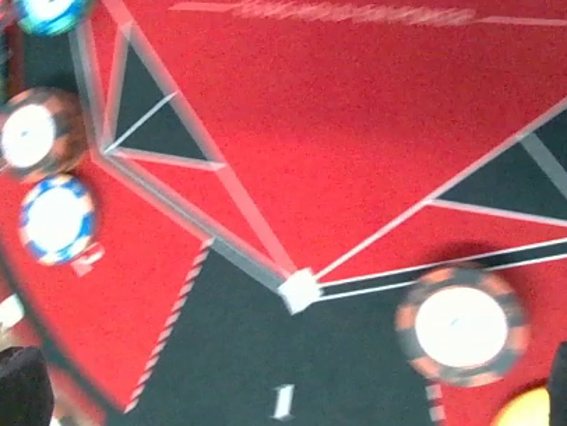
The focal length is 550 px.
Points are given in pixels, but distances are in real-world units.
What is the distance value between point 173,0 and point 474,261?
16.6 cm

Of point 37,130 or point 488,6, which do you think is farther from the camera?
point 37,130

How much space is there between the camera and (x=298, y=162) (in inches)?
8.52

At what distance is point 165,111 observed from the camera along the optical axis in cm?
23.8

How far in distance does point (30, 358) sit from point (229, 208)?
0.14 metres

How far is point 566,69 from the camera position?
0.591 ft

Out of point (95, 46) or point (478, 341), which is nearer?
point (478, 341)

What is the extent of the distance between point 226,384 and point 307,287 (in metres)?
0.06

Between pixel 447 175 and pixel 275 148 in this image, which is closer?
pixel 447 175

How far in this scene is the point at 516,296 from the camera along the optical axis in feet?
0.59

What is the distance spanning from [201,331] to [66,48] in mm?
149

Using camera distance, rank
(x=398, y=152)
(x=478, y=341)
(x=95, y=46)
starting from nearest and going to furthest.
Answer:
(x=478, y=341)
(x=398, y=152)
(x=95, y=46)

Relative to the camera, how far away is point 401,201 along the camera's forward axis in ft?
0.66

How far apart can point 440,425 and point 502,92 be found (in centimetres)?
12.1

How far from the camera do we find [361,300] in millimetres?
209

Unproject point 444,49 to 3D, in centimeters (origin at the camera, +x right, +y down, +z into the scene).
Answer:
(5.9, -6.0, 19.4)

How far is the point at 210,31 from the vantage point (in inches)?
9.01

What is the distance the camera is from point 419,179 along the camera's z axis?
199 millimetres

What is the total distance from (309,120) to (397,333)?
0.09 meters

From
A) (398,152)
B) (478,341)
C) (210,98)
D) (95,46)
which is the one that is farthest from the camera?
(95,46)

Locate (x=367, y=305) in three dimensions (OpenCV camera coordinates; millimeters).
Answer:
(32, 35, 208)

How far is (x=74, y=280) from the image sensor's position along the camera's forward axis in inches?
10.18

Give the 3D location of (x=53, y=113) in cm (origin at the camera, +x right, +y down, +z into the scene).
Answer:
(-10.0, -4.3, 23.5)
